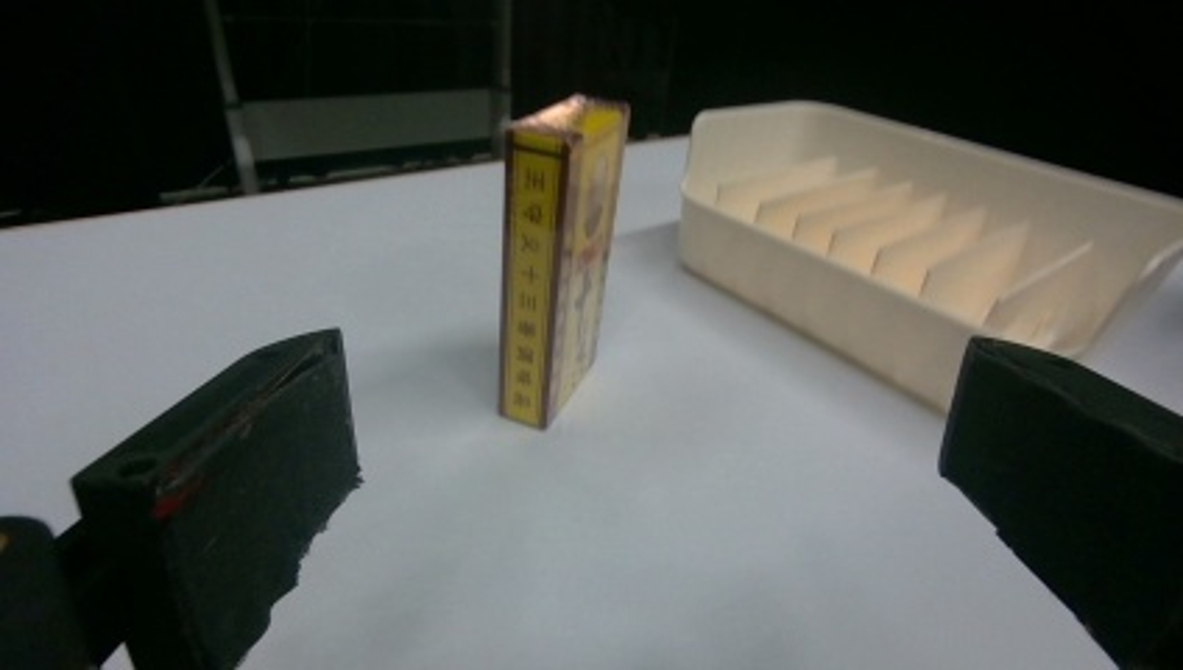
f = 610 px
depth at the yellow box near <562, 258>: 8 inches
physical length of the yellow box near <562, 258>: 5 inches
